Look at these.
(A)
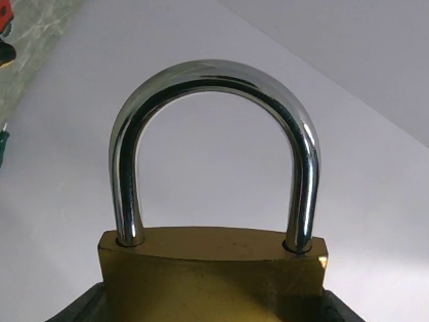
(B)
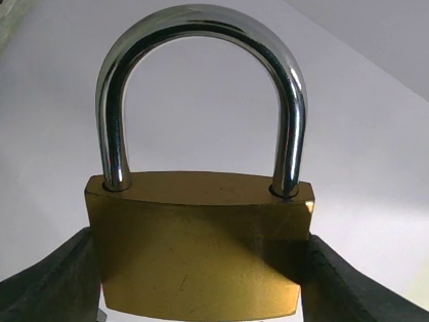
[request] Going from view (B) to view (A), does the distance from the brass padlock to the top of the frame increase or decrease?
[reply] Increase.
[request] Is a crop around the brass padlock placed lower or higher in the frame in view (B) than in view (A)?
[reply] Higher.
